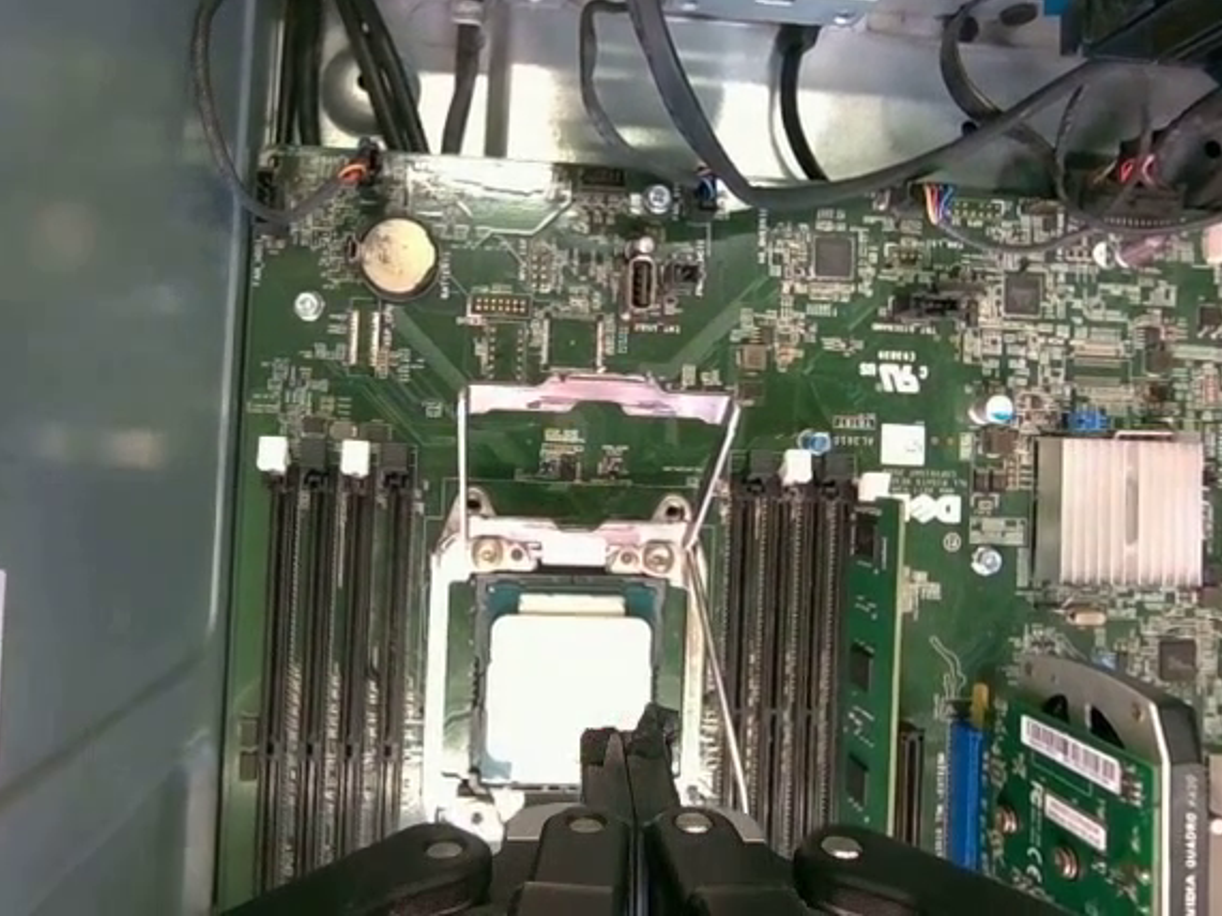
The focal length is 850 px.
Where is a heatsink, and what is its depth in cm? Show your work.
Location: (1120, 499)
Opposite edges: (1036, 512), (1201, 512)
Span in the image = 1201 - 1036 = 165 px
Actual span ≈ 4.7 cm
Depth = focal length × actual span / span in the image = 850 × 4.7 / 165 = 24.2 cm
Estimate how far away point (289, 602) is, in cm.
22.4
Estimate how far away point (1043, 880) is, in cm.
20.5
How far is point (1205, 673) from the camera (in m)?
0.250
